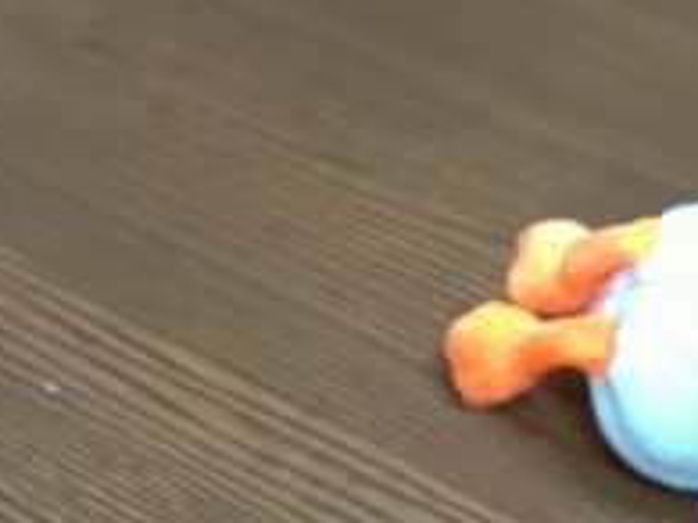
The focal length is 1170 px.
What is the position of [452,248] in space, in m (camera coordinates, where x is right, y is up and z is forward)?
(0.037, 0.004, 0.410)

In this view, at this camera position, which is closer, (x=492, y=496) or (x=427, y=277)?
(x=492, y=496)

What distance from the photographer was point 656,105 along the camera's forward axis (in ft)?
1.73

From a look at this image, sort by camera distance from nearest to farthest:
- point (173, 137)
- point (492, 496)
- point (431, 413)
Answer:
point (492, 496) → point (431, 413) → point (173, 137)

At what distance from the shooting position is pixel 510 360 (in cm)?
33.3

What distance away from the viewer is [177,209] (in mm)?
405

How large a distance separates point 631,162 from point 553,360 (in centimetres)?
18.2

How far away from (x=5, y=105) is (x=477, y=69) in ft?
0.64

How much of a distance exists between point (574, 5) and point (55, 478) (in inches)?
15.52

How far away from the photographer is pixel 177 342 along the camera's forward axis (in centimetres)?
35.2

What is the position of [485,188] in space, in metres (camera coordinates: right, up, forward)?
(0.053, 0.027, 0.446)

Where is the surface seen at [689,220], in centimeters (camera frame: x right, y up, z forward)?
(9.5, 1.2, 31.8)

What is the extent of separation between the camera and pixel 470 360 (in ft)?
1.12

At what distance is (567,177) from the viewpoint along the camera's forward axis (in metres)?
0.46

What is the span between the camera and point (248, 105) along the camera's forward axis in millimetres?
467

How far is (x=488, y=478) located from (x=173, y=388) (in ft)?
0.30

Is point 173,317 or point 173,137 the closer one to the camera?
point 173,317

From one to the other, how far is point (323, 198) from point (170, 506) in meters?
0.15

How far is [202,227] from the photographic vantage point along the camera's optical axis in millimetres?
400

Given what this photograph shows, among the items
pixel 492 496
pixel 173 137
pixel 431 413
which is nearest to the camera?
pixel 492 496

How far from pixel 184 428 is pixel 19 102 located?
17.1cm

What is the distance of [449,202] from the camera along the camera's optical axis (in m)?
0.43
